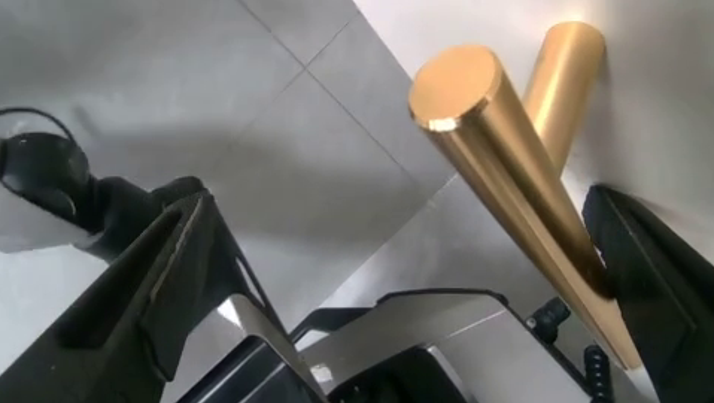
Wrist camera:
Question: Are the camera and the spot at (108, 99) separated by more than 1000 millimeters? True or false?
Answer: False.

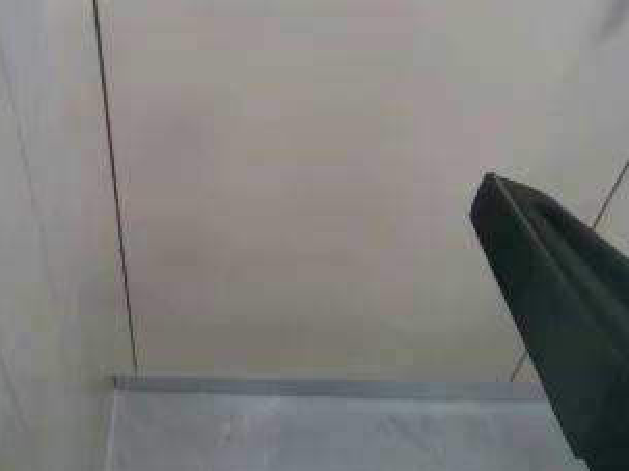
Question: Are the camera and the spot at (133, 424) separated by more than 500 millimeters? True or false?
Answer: True.

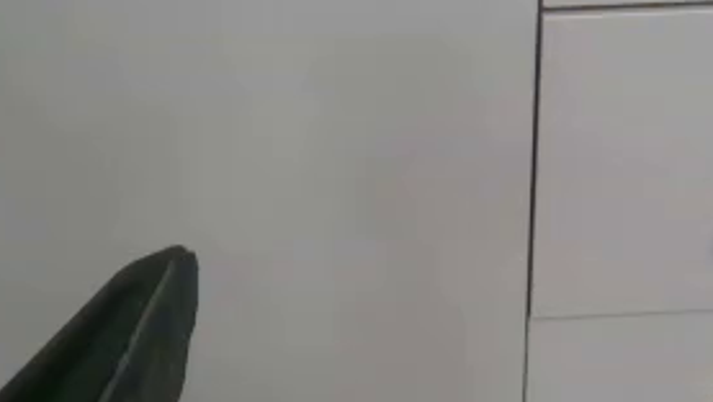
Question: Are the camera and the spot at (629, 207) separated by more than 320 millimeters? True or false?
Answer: True.

